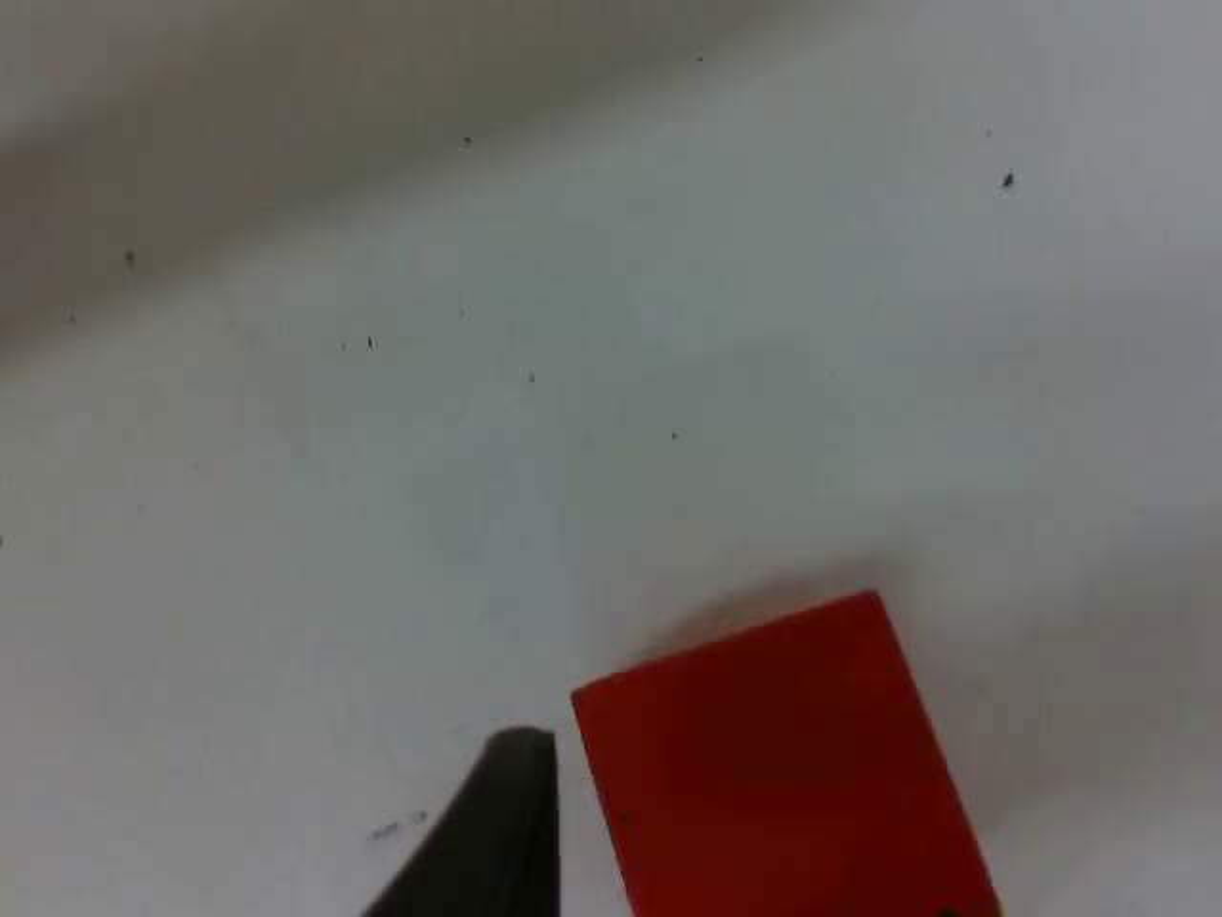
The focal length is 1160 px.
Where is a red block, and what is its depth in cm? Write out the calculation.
Position in the image: (774, 782)
Endpoints: (618, 858), (939, 751)
Span in the image = √((939 − 618)² + (858 − 751)²) = 338 px
Real span ≈ 5.0 cm
Distance = focal length × real span / span in the image = 1160 × 5.0 / 338 = 17.2 cm
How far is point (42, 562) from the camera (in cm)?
23.6
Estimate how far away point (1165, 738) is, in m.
0.22
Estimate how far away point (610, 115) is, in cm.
25.6
